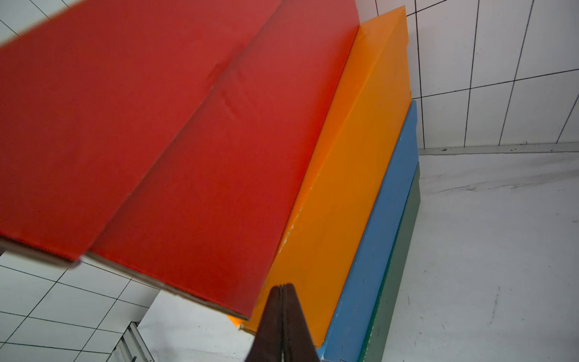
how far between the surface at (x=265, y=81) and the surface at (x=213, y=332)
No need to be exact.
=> roughly 0.59 m
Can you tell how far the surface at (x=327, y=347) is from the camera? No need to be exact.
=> It's roughly 0.18 m from the lens.
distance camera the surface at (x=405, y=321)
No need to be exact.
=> It's roughly 0.35 m from the lens.
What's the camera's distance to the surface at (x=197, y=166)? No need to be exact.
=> The depth is 0.10 m.
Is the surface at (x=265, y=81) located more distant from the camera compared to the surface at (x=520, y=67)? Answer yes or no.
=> No
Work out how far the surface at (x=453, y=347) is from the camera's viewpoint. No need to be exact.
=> Maybe 0.30 m.
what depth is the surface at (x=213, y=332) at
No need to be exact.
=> Estimated at 0.51 m.
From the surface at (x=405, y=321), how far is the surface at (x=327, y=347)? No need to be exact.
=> It comes to 0.25 m.
